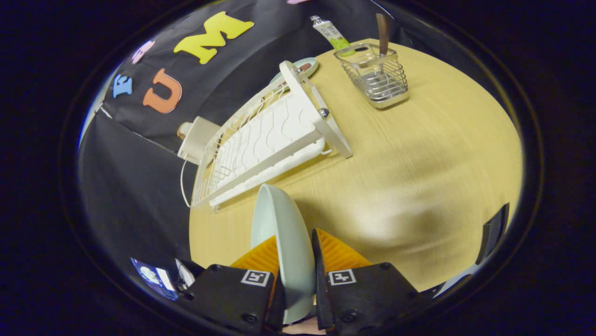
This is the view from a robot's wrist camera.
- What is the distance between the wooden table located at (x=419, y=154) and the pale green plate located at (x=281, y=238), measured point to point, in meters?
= 0.200
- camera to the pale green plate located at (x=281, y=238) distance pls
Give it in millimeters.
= 93
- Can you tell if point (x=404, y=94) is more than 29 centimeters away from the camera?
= No.
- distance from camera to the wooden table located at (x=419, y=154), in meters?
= 0.155
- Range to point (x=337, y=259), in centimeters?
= 8.4
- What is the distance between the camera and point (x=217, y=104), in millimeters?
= 658
